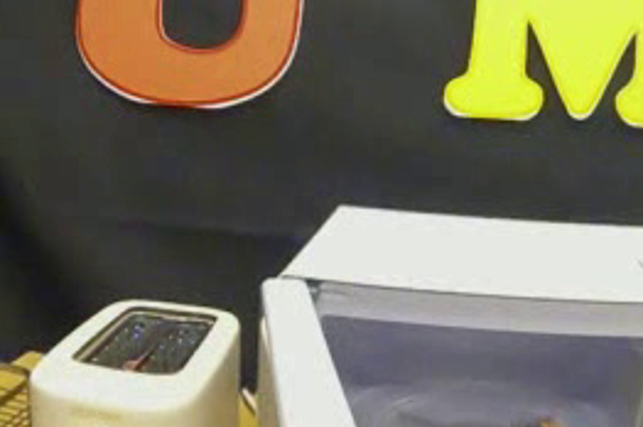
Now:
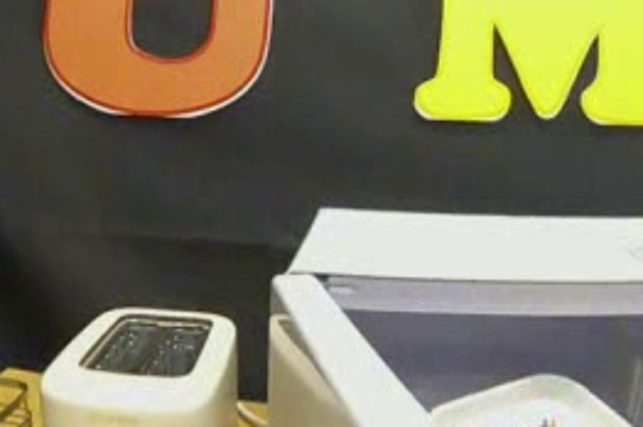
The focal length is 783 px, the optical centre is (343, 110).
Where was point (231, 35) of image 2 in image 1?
[262, 27]
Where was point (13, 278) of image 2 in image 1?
[42, 263]
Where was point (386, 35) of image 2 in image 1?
[418, 30]
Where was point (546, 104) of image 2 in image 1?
[579, 104]
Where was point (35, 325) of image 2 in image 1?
[60, 311]
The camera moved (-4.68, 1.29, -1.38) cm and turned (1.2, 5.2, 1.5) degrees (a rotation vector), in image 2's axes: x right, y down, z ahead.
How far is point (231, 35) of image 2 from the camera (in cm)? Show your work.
In image 1: (262, 27)
Lens distortion: too large to triangulate
Depth ≈ 87.5 cm
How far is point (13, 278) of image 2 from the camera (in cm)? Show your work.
In image 1: (42, 263)
Lens distortion: too large to triangulate
Depth ≈ 84.3 cm
